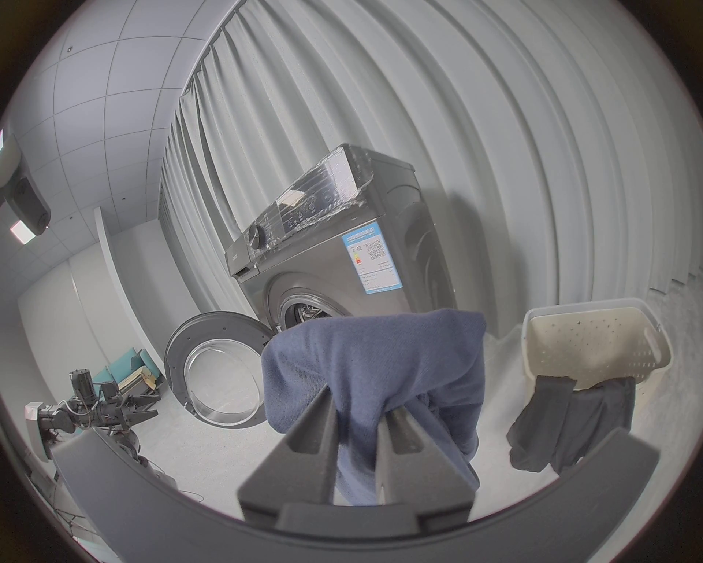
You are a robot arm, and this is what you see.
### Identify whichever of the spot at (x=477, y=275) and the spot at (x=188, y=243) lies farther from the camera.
the spot at (x=188, y=243)

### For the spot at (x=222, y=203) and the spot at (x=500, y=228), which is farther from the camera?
the spot at (x=222, y=203)

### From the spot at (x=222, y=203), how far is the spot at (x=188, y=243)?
823 millimeters

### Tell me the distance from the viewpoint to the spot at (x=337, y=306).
409 millimeters

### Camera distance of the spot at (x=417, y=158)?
648 millimeters

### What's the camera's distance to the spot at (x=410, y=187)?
451 millimeters

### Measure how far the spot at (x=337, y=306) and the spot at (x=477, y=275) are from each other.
670 millimeters

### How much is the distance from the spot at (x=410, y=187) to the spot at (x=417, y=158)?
330 millimeters

